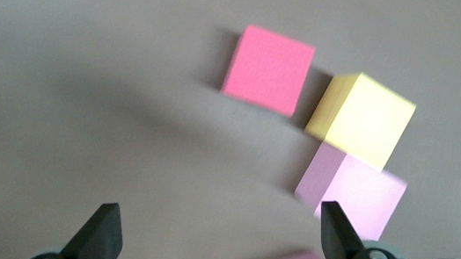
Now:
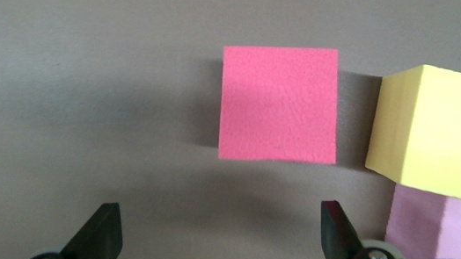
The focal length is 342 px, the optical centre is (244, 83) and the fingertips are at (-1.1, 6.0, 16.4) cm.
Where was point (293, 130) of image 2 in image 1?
[273, 90]
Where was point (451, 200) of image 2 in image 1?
[348, 157]
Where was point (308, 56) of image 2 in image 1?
[297, 47]
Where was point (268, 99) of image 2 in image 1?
[265, 66]
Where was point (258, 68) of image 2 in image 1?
[264, 45]
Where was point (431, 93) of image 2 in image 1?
[359, 92]
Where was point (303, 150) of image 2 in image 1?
[275, 103]
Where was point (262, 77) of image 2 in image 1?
[265, 52]
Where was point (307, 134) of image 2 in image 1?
[281, 95]
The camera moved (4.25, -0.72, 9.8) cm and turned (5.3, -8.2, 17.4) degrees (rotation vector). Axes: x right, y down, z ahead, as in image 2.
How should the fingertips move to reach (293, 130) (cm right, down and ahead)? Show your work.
Same point in image 1: (273, 90)
Lens distortion: small
Corrected for the turn = (273, 90) rotated by (-5.3, 8.2, -17.4) degrees = (328, 105)
Disparity in x = 328 - 293 = 35 px
Pixels from centre = 328 - 244 = 84 px
Depth = (focal length * move right - pixels from centre * move ahead) / disparity = (342 * 4.25 - 84 * 9.8) / 35 = (1453.5 - 823.2) / 35 = 630.3 / 35 = 18.0 cm
Right of the camera = (x - centre x) * depth / focal length = (293 - 244) * 18.0 / 342 = 2.6 cm
Down from the camera = (y - centre y) * depth / focal length = (130 - 83) * 18.0 / 342 = 2.5 cm
From the fingertips = (right, down, depth) - fingertips = (2.6, 2.5, 18.0) - (-1.1, 6.0, 16.4) = (3.7, -3.5, 1.6) cm
Is that point where the fingertips would close? no
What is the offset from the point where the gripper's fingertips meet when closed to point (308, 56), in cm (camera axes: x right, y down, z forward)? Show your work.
Same point in image 1: (297, 47)
Lens distortion: small
Corrected for the turn = (297, 47) rotated by (-5.3, 8.2, -17.4) degrees = (338, 56)
Disparity in x = 338 - 308 = 30 px
Pixels from centre = 338 - 244 = 94 px
Depth = (focal length * move right - pixels from centre * move ahead) / disparity = (342 * 4.25 - 94 * 9.8) / 30 = (1453.5 - 921.2) / 30 = 532.3 / 30 = 17.7 cm
Right of the camera = (x - centre x) * depth / focal length = (308 - 244) * 17.7 / 342 = 3.3 cm
Down from the camera = (y - centre y) * depth / focal length = (56 - 83) * 17.7 / 342 = -1.4 cm
From the fingertips = (right, down, depth) - fingertips = (3.3, -1.4, 17.7) - (-1.1, 6.0, 16.4) = (4.4, -7.4, 1.3) cm
Is that point where the fingertips would close? no
